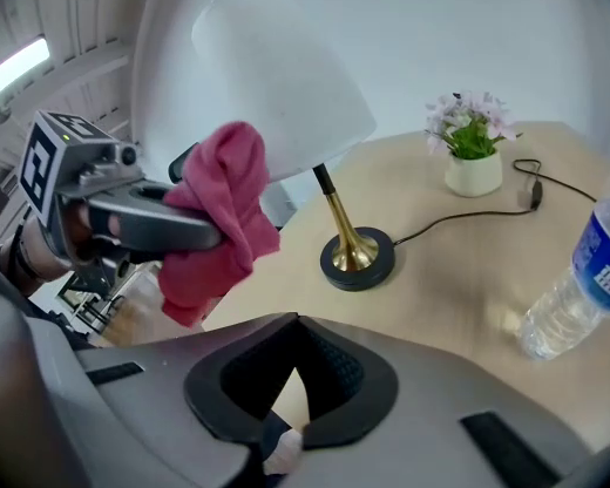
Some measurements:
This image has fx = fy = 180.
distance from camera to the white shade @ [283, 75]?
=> 97 millimeters
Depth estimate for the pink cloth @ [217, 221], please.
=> 91 millimeters
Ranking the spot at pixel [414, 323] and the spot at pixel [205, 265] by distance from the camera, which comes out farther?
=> The spot at pixel [414, 323]
